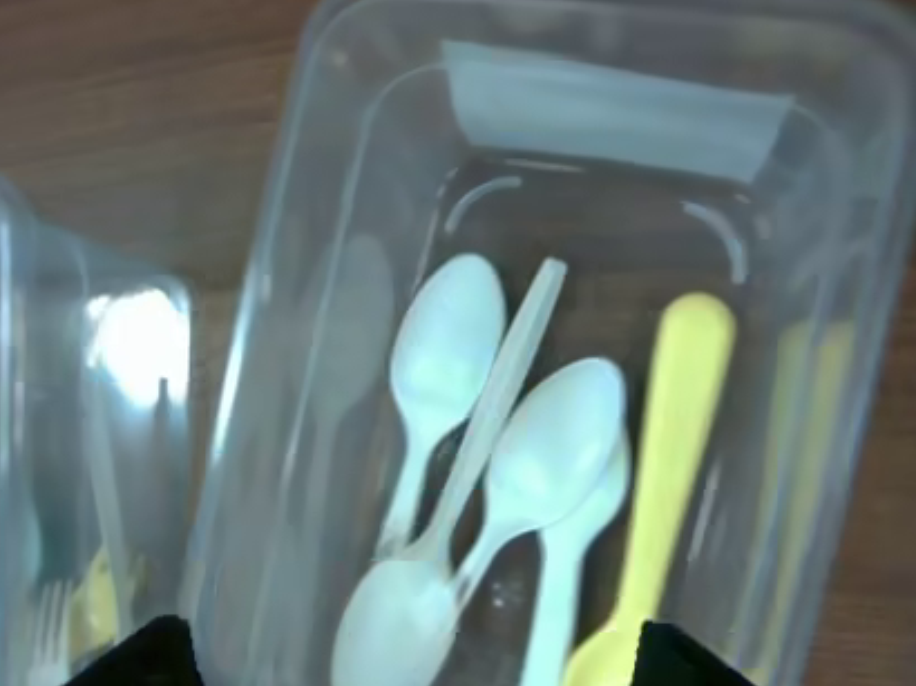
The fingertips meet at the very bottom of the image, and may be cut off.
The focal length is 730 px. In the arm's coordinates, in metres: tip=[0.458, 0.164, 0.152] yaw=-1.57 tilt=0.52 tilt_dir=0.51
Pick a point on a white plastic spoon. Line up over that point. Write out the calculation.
White plastic spoon: pixel (452, 327)
Going straight down, the gripper lands at: (538, 504)
Gap right in the picture ≈ -0.031 m
Gap up in the picture ≈ 0.060 m
Picture right, in the arm's axes = (cos(yaw), sin(yaw)) = (cos(-1.57), sin(-1.57)) = (0.001, -1.000)
Picture up, in the arm's axes = (-sin(yaw), cos(yaw)) = (1.000, 0.001)
Move = gap right × picture right + gap up × picture up = -0.031 × (0.001, -1.000) + 0.060 × (1.000, 0.001) = (0.060, 0.031) m
New position = tip + move = (0.458, 0.164) + (0.060, 0.031) = (0.518, 0.195) m
Distance to move = √(0.060² + 0.031²) = 0.068 m
Lined up already (within 0.02 m)? 0.068 ≥ 0.02, so no
